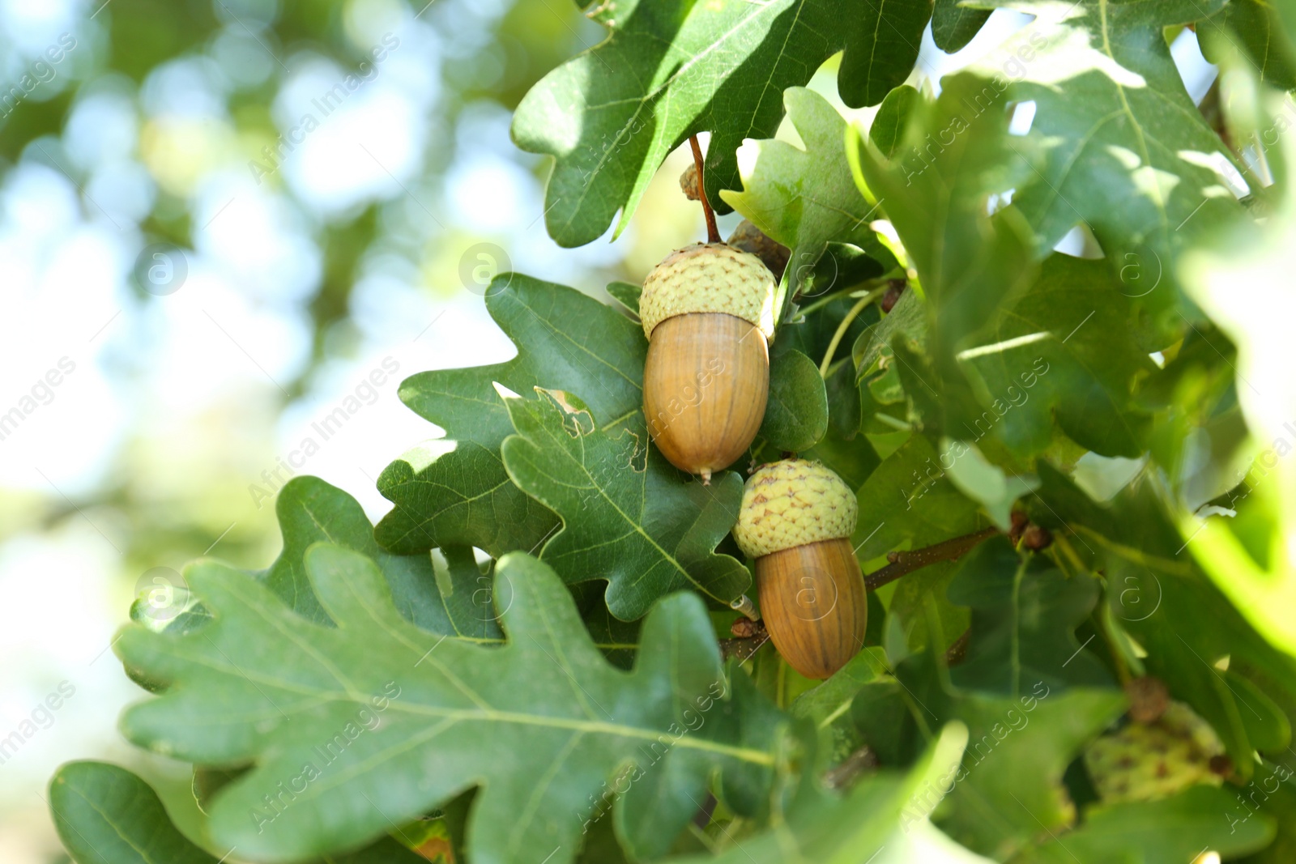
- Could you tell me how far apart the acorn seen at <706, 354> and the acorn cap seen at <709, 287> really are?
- 0.010 m
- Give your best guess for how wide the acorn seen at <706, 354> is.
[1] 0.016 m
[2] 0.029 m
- 1
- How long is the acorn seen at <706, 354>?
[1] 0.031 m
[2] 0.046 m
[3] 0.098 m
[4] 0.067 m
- 1
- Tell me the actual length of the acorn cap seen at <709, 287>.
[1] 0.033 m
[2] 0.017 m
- 2
